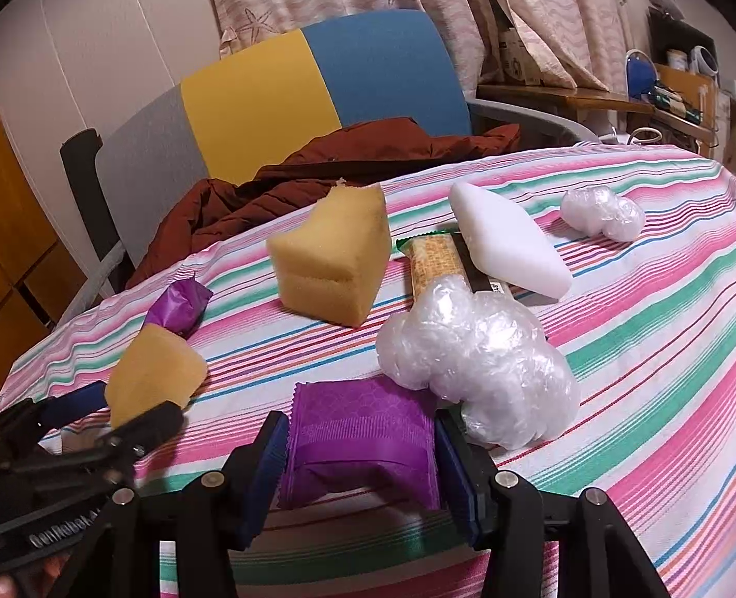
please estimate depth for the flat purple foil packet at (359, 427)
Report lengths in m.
0.09m
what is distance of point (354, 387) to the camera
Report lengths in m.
0.10m
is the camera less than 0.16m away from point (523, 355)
yes
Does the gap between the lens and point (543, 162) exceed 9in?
yes
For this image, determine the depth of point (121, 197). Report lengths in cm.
72cm
